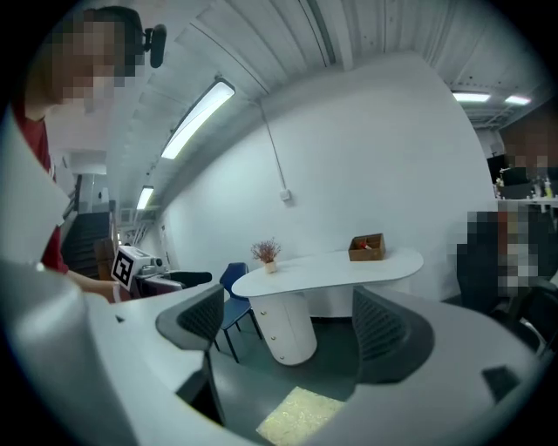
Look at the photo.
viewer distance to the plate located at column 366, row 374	no plate visible
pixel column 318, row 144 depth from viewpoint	104.7 centimetres
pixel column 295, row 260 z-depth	114.3 centimetres
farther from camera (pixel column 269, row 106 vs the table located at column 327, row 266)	pixel column 269, row 106
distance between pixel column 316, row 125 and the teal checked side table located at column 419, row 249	not in the image
